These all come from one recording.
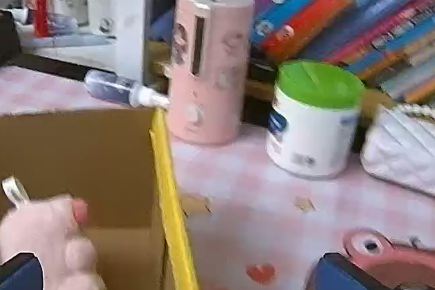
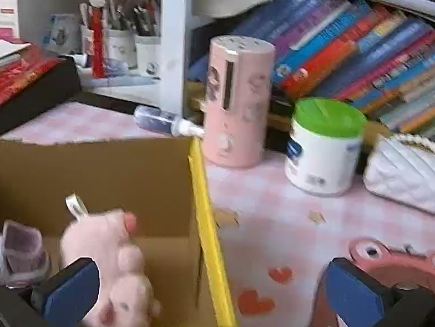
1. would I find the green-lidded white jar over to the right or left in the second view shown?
right
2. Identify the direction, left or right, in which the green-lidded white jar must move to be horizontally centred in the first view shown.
left
